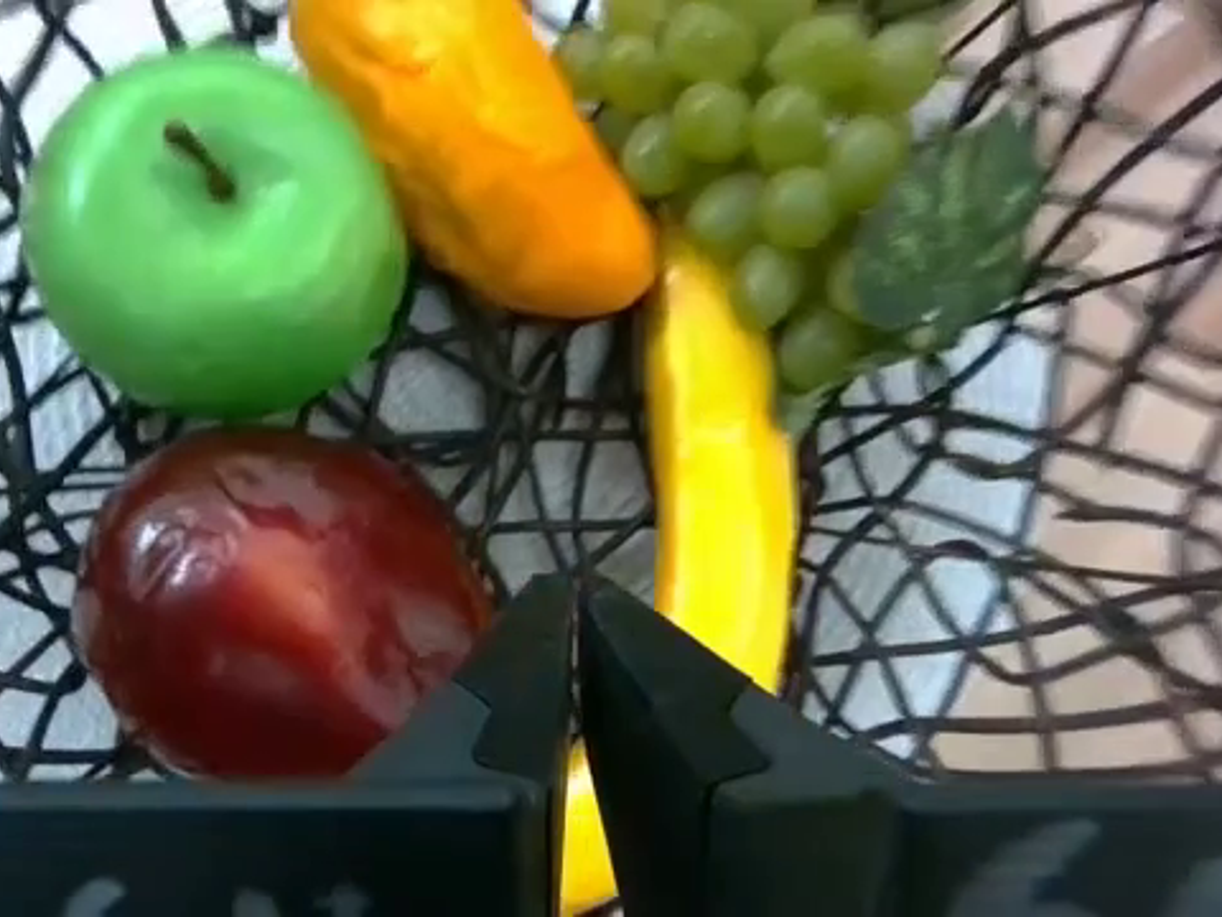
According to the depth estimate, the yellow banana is 202 mm from the camera.
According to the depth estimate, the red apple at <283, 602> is 149 mm from the camera.
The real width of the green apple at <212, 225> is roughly 73 mm.
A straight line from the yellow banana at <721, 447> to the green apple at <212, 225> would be 125 mm long.
